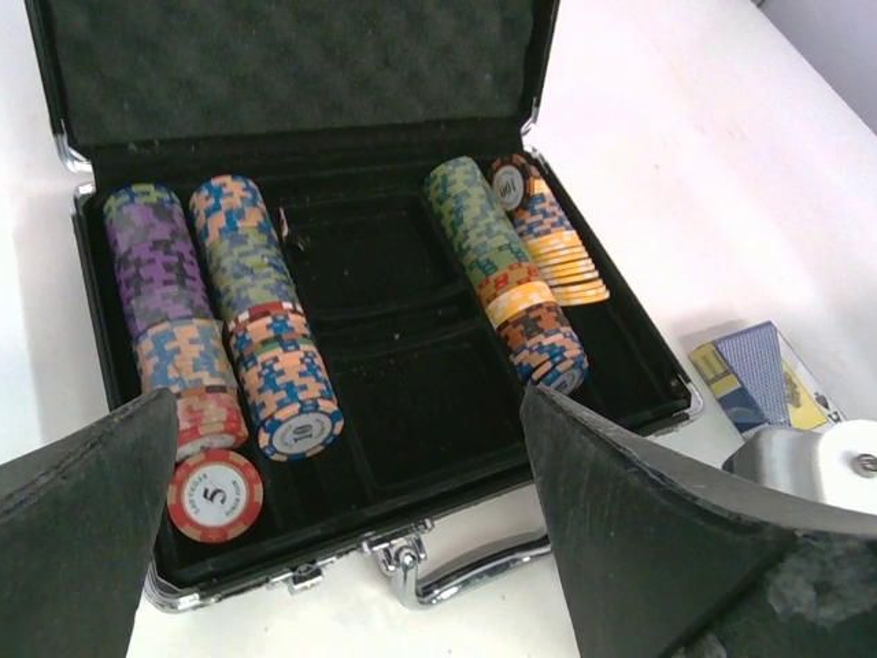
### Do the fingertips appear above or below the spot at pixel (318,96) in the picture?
Below.

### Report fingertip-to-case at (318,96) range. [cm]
Roughly 24.8 centimeters.

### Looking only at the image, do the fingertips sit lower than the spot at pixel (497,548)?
No.

